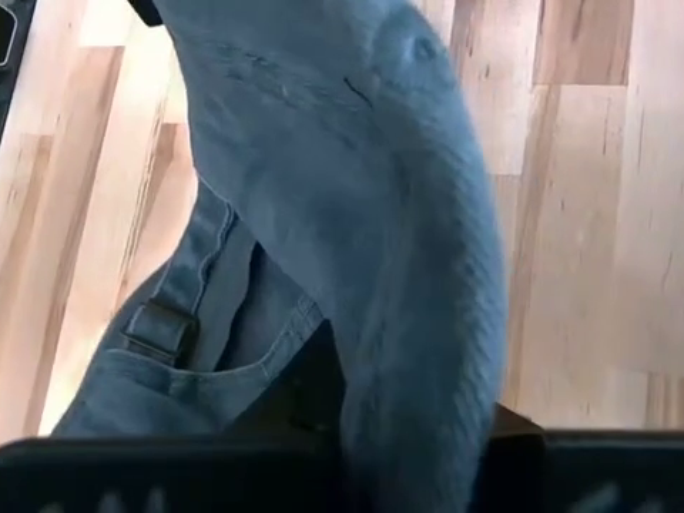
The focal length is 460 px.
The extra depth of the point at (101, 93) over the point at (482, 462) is 0.263 m.
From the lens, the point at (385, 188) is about 0.078 m away.
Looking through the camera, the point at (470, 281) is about 0.066 m away.
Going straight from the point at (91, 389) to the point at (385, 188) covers 0.121 m.
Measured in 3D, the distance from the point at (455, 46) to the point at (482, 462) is 0.258 m.
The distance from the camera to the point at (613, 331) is 0.218 m.
